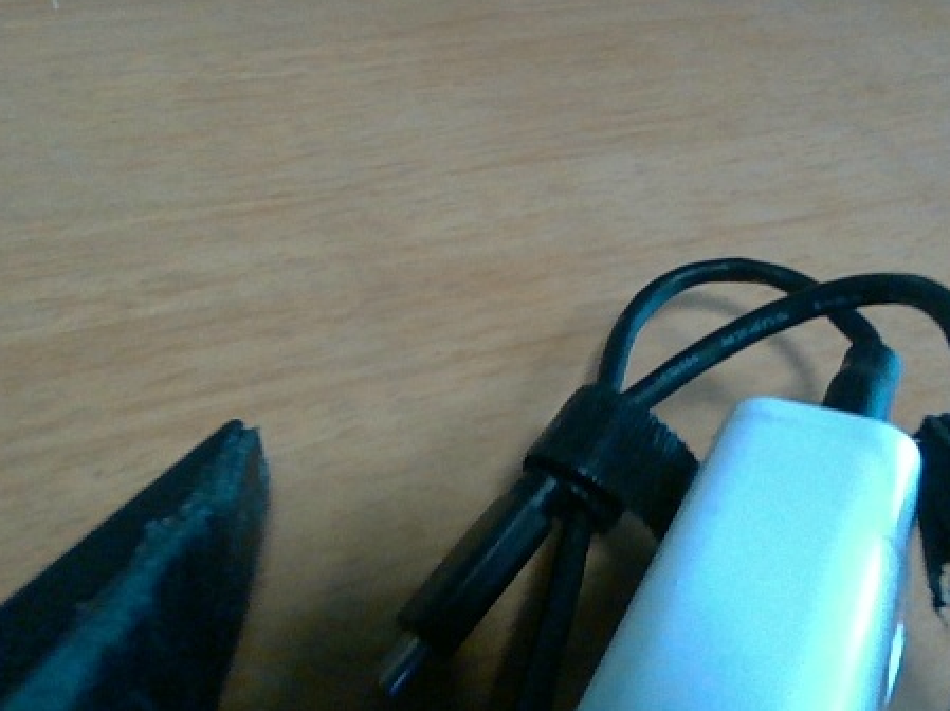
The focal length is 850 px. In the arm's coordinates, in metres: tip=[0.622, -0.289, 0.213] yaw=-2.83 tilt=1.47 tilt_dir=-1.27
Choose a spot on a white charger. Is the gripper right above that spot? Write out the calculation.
White charger: pixel (754, 616)
Where the gripper would land: (569, 493)
Error right in the image ≈ 0.016 m
Error up in the image ≈ -0.023 m
Image right, in the arm's axes = (cos(yaw), sin(yaw)) = (cos(-2.83), sin(-2.83)) = (-0.952, -0.307)
Image up, in the arm's axes = (-sin(yaw), cos(yaw)) = (0.307, -0.952)
Move = error right × image right + error up × image up = 0.016 × (-0.952, -0.307) + (-0.023) × (0.307, -0.952) = (-0.022, 0.017) m
Target = tip + move = (0.622, -0.289) + (-0.022, 0.017) = (0.600, -0.272) m
Length of the move = √((-0.022)² + 0.017²) = 0.028 m
Lined up (within 0.02 m)? 0.028 ≥ 0.02, so no
